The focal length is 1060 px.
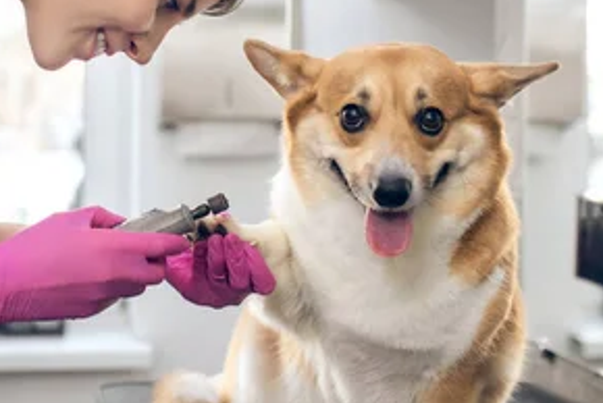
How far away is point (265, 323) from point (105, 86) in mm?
1085

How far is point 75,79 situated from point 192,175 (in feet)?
1.17

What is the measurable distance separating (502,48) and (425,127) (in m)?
0.56

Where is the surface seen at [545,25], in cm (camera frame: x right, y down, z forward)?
(33, -24, 145)

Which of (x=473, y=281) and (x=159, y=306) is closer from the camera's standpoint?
(x=473, y=281)

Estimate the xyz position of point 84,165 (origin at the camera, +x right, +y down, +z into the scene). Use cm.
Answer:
(-44, -7, 213)

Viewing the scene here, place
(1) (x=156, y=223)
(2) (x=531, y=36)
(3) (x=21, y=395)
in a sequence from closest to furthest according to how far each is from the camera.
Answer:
(1) (x=156, y=223) < (2) (x=531, y=36) < (3) (x=21, y=395)

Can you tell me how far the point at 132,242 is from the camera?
34.8 inches

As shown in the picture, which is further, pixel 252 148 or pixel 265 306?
pixel 252 148

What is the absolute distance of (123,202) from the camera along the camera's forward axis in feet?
6.96

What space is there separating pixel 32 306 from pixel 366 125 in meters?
0.36

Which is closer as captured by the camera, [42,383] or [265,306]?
[265,306]

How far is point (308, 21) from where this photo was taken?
6.53 feet

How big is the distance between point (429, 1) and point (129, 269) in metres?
1.24

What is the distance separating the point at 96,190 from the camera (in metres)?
2.13

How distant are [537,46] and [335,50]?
2.00 ft

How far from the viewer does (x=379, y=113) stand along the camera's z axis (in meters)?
1.01

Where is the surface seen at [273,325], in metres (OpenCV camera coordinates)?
(-0.03, 0.13, 1.12)

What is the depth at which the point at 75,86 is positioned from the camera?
2.11m

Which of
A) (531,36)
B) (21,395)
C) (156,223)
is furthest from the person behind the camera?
(21,395)

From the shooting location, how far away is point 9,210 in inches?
81.7

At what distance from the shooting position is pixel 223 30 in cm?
190

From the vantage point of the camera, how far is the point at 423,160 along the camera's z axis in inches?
39.2
